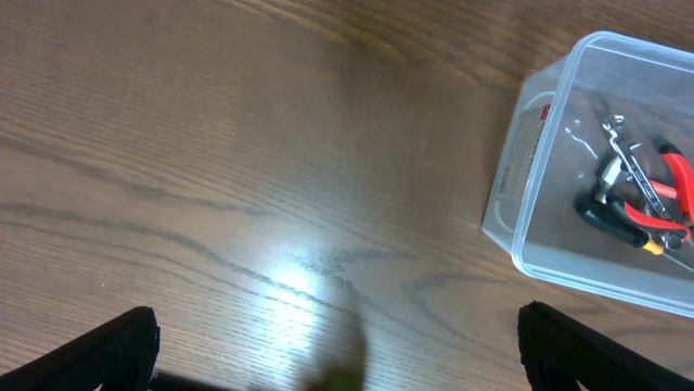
Does aligning the hand with the red-handled pliers at (648, 223) involve moving right? Answer yes or no.
Answer: yes
lateral/vertical alignment correction for the container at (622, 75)
Answer in mm.
Answer: right: 233, up: 34
How far does the hand have to reach forward to get level with the red-handled pliers at (648, 223)? Answer in mm. Number only.
Answer: 233
So how far away from us is the container in this picture? Answer in mm. Number only.
Answer: 296
